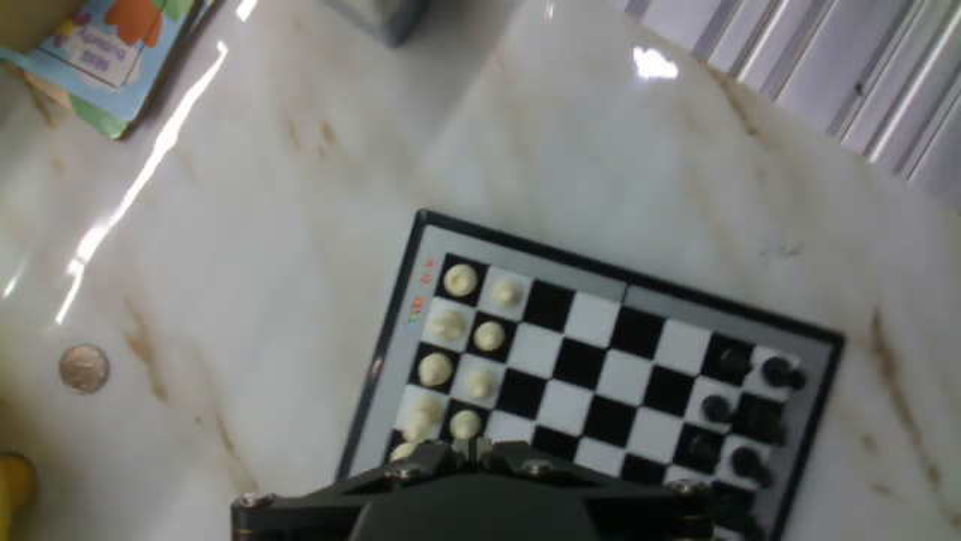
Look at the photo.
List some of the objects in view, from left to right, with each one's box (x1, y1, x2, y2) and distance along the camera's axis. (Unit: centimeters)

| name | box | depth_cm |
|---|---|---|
| yellow object | [0, 455, 36, 541] | 33.4 |
| silver coin | [60, 344, 110, 394] | 34.9 |
| black and white chessboard | [338, 210, 842, 539] | 33.3 |
| white chess piece | [404, 397, 443, 443] | 33.2 |
| white chess piece | [417, 353, 452, 388] | 32.5 |
| white chess piece | [429, 311, 465, 341] | 32.2 |
| white chess piece | [443, 264, 479, 298] | 32.6 |
| white chess piece | [450, 410, 482, 439] | 32.8 |
| white chess piece | [465, 370, 496, 400] | 33.0 |
| white chess piece | [474, 322, 505, 352] | 32.7 |
| white chess piece | [491, 280, 523, 308] | 32.7 |
| black chess piece | [689, 434, 721, 464] | 33.1 |
| black chess piece | [701, 395, 733, 424] | 33.0 |
| black chess piece | [718, 349, 752, 377] | 33.0 |
| black chess piece | [731, 446, 773, 488] | 33.1 |
| black chess piece | [748, 407, 787, 446] | 33.1 |
| black chess piece | [761, 356, 806, 391] | 32.8 |

